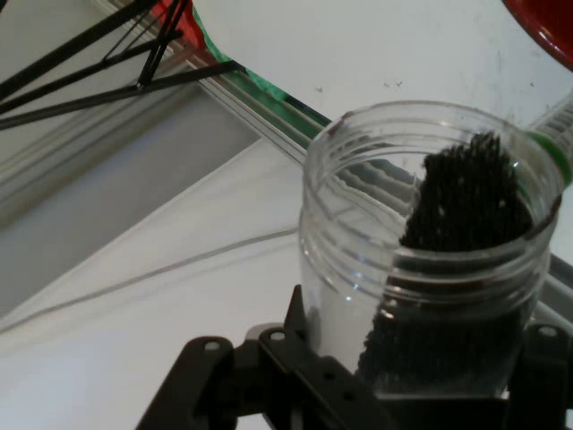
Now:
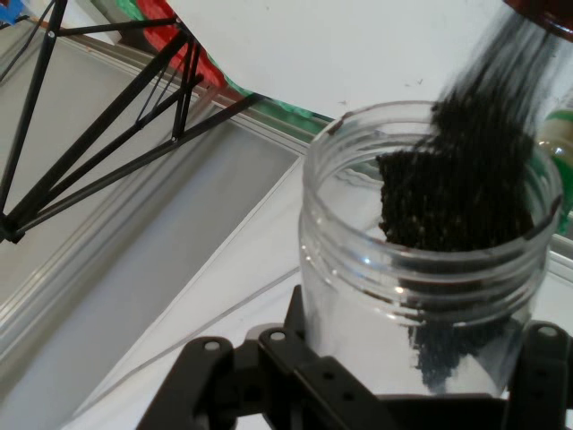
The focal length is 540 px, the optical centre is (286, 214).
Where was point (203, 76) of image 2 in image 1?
[183, 33]
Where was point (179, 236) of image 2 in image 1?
[121, 187]
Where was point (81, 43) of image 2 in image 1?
out of view
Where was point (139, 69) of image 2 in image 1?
[115, 8]
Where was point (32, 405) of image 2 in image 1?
out of view
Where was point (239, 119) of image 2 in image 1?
[208, 85]
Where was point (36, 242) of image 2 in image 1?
out of view
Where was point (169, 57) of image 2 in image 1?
[151, 4]
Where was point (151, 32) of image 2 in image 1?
out of view
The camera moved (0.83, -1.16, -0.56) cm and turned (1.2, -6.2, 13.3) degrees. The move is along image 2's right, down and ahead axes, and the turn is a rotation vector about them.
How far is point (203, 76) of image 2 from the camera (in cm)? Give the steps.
In image 1: (183, 33)
Lens distortion: small
Without the rotation = (183, 33) rotated by (-1.2, 6.2, -13.3) degrees = (206, 70)
Parallax in y = 70 - 76 = -6 px, too small to triangulate
Estimated depth ≈ 109.8 cm
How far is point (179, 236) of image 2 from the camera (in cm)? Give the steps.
In image 1: (121, 187)
Lens distortion: small
Without the rotation = (121, 187) rotated by (-1.2, 6.2, -13.3) degrees = (182, 230)
Parallax in y = 230 - 236 = -6 px, too small to triangulate
Estimated depth ≈ 100.9 cm
